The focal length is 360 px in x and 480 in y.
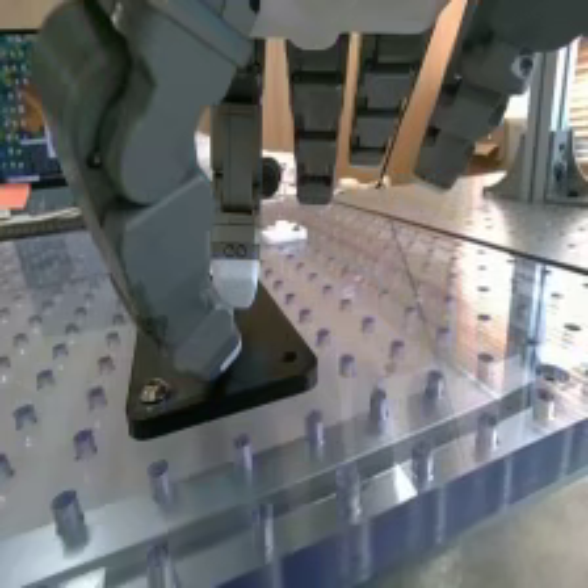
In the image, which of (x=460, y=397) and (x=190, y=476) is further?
(x=460, y=397)

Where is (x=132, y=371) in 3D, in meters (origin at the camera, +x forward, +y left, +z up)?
(0.138, 0.064, -0.023)

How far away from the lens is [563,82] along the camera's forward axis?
39.4 centimetres

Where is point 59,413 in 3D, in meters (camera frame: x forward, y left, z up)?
(0.136, 0.091, -0.035)

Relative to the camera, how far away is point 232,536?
88mm

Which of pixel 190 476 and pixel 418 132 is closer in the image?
pixel 190 476

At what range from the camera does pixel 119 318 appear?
209 millimetres

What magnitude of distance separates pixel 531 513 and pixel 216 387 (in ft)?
0.336

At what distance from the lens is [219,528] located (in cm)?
9.0

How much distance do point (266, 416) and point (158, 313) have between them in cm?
5.0

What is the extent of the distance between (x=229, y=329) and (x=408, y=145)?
3381mm

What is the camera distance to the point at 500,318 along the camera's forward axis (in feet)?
0.564

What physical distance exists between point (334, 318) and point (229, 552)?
0.113 meters

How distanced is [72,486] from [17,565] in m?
0.020

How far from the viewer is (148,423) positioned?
116 mm

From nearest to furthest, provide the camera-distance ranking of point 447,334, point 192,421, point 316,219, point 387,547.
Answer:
point 387,547, point 192,421, point 447,334, point 316,219

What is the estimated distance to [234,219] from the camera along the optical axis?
16.5 centimetres

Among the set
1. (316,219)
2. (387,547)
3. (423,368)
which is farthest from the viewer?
(316,219)

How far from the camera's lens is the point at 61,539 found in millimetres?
90

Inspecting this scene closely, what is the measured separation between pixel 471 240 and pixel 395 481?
25.0 centimetres

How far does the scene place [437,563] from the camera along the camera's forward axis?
96mm

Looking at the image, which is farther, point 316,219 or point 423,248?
point 316,219

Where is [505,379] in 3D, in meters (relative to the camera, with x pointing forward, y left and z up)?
(0.131, -0.076, -0.024)
